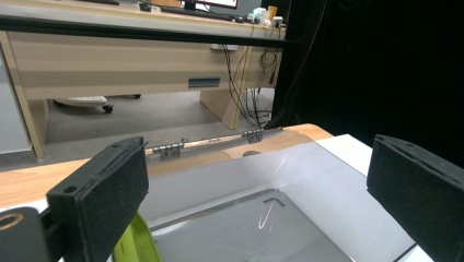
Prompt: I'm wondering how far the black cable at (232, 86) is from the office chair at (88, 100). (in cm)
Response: 101.1 cm.

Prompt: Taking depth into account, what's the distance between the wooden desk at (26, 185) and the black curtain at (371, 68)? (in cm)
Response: 140.4 cm.

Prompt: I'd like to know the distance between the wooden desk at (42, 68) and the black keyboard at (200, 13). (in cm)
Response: 90.7 cm.

